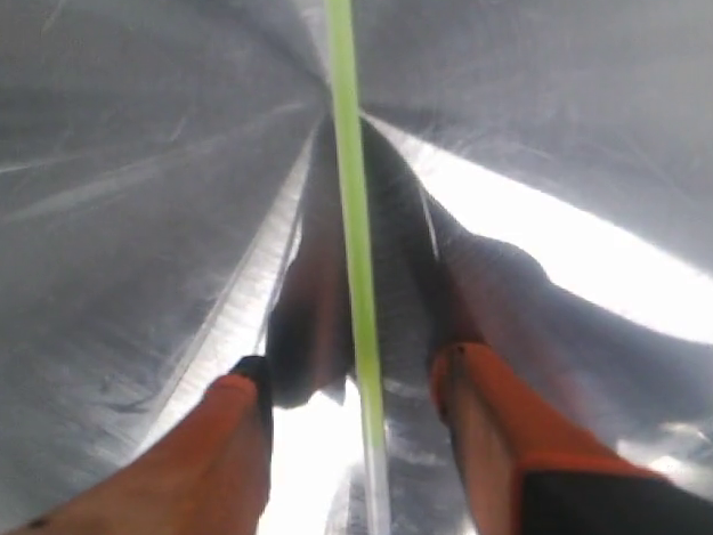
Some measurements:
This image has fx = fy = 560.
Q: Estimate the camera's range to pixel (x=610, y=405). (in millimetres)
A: The depth is 118 mm.
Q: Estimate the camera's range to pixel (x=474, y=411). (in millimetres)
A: The depth is 99 mm.
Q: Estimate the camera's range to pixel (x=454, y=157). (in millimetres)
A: The depth is 110 mm.
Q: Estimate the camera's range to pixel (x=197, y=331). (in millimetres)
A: The depth is 123 mm.
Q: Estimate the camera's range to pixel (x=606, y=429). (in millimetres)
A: The depth is 119 mm.
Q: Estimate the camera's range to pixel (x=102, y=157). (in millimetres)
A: The depth is 117 mm.
